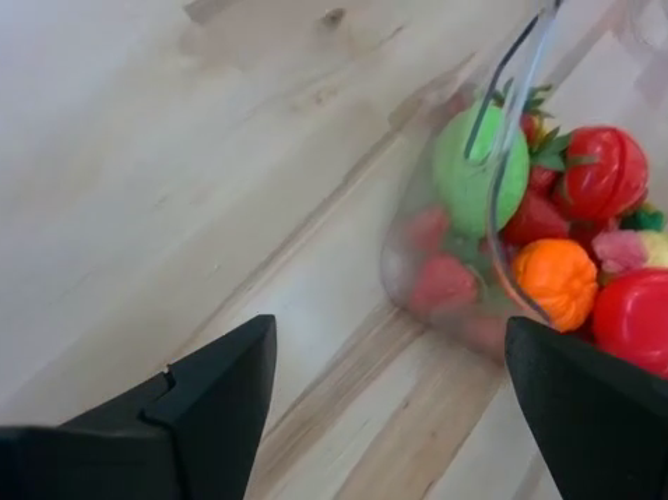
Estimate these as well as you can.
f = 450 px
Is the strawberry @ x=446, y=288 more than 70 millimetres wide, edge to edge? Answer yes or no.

No

